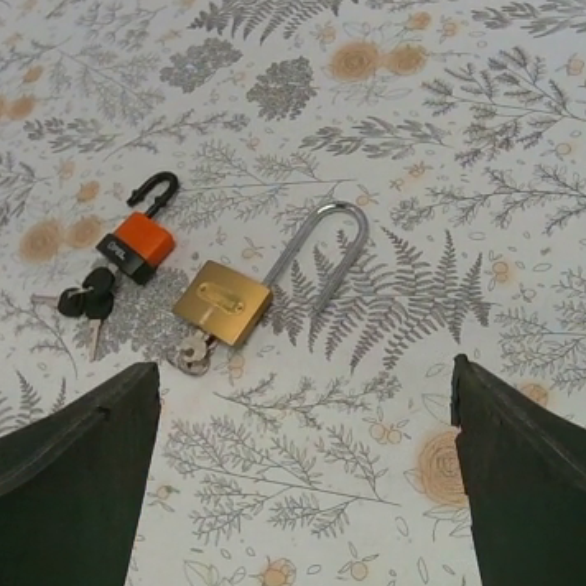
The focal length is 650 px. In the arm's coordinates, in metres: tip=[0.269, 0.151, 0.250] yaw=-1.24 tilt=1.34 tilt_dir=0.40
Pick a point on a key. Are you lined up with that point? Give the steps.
Key: pixel (99, 306)
Where the gripper would land if lowered vertically: (438, 512)
Offset right in the picture ≈ -0.230 m
Offset up in the picture ≈ 0.148 m
Picture right, in the arm's axes = (cos(yaw), sin(yaw)) = (cos(-1.24), sin(-1.24)) = (0.325, -0.946)
Picture up, in the arm's axes = (-sin(yaw), cos(yaw)) = (0.946, 0.325)
Move = offset right × picture right + offset up × picture up = -0.230 × (0.325, -0.946) + 0.148 × (0.946, 0.325) = (0.065, 0.266) m
New position = tip + move = (0.269, 0.151) + (0.065, 0.266) = (0.334, 0.417) m
Distance to move = √(0.065² + 0.266²) = 0.274 m
Lined up (within 0.02 m)? 0.274 ≥ 0.02, so no
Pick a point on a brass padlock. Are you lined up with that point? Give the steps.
Brass padlock: pixel (223, 302)
Where the gripper would land if lowered vertically: (438, 512)
Offset right in the picture ≈ -0.128 m
Offset up in the picture ≈ 0.134 m
Picture right, in the arm's axes = (cos(yaw), sin(yaw)) = (cos(-1.24), sin(-1.24)) = (0.325, -0.946)
Picture up, in the arm's axes = (-sin(yaw), cos(yaw)) = (0.946, 0.325)
Move = offset right × picture right + offset up × picture up = -0.128 × (0.325, -0.946) + 0.134 × (0.946, 0.325) = (0.085, 0.165) m
New position = tip + move = (0.269, 0.151) + (0.085, 0.165) = (0.354, 0.316) m
Distance to move = √(0.085² + 0.165²) = 0.186 m
Lined up (within 0.02 m)? 0.186 ≥ 0.02, so no
